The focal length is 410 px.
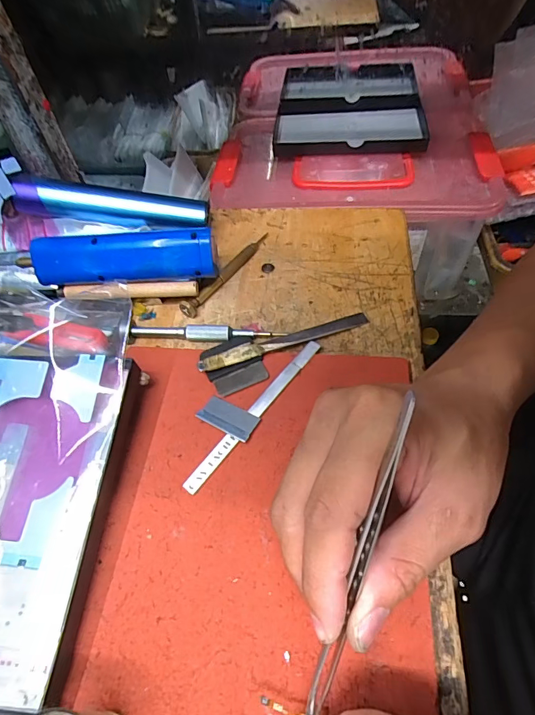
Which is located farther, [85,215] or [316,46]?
[316,46]

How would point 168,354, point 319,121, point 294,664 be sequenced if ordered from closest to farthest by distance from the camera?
point 294,664 → point 168,354 → point 319,121

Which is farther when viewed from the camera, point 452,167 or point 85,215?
point 452,167

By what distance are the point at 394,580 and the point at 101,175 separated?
0.635 m

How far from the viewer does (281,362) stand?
28.1 centimetres

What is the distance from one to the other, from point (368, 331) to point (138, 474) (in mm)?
180

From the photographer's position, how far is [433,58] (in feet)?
1.920

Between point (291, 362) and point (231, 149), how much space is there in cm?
32.6

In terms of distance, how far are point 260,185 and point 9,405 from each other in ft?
1.137

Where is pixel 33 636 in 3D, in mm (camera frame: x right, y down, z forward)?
(-108, 128, 189)

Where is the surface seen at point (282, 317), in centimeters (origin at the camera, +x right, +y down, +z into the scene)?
(1.1, -3.0, 31.0)

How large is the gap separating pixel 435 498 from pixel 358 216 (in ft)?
0.897

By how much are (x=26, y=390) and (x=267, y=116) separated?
0.460 m

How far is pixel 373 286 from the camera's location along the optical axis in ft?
1.051

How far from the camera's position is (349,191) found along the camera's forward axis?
0.443 meters

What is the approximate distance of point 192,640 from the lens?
192mm

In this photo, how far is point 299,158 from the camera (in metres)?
0.475

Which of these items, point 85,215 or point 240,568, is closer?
point 240,568

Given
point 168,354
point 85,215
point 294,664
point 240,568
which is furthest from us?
point 85,215

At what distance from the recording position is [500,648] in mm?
300

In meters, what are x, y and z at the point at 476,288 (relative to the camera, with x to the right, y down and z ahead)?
(0.272, -0.090, 0.541)

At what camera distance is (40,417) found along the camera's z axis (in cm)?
23.5

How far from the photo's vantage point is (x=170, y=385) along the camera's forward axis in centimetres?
27.6
